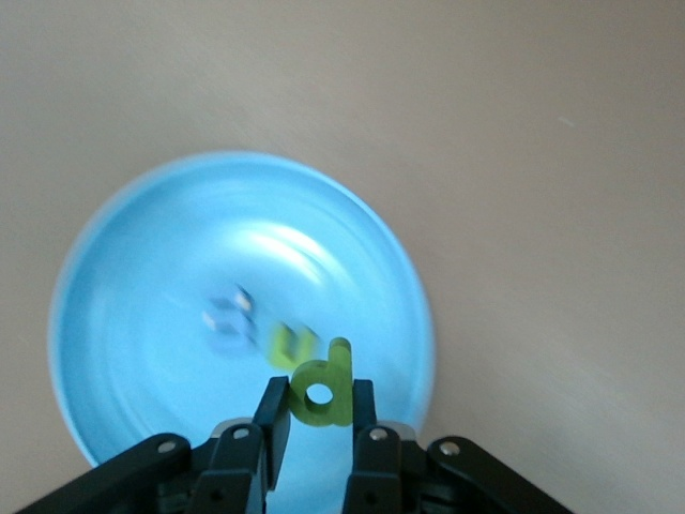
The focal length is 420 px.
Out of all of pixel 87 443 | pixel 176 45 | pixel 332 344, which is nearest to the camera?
pixel 332 344

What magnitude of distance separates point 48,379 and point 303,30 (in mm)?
256

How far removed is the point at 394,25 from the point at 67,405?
27.5 centimetres

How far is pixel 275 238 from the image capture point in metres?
0.233

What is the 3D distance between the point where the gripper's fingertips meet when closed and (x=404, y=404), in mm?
66

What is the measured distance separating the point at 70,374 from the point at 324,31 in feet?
0.781

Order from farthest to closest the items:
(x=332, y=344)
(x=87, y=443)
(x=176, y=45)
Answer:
(x=176, y=45)
(x=87, y=443)
(x=332, y=344)

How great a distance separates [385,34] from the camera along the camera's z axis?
23.7 cm

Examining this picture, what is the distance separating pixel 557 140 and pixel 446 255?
0.292 ft

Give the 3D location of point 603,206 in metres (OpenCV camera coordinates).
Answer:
(0.143, -0.031, 0.229)

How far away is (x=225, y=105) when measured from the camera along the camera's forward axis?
0.793 feet

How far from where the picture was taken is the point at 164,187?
0.730ft

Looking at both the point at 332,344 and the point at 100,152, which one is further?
the point at 100,152

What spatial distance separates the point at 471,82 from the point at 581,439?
8.21 inches

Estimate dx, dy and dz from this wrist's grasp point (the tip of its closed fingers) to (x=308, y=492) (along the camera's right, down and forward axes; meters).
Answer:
(-0.010, 0.061, 0.057)

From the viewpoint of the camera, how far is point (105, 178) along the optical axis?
24.5cm

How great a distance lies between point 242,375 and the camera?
23.4cm

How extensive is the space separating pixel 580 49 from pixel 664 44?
44 millimetres

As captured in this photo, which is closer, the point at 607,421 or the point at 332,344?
the point at 332,344

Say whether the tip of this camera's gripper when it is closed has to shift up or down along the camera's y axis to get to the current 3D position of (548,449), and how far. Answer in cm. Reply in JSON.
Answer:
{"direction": "down", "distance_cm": 4.2}

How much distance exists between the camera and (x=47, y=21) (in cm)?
24.8

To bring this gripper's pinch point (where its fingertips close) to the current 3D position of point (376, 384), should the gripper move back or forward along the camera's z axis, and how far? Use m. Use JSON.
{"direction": "forward", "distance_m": 0.061}

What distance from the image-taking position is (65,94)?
24.7 cm

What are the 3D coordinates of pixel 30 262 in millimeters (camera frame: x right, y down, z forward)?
(-190, 1, 247)

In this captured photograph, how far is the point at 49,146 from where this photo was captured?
0.811 feet

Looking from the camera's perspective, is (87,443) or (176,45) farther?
(176,45)

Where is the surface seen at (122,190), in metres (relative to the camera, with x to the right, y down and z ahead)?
(-0.133, -0.042, 0.245)
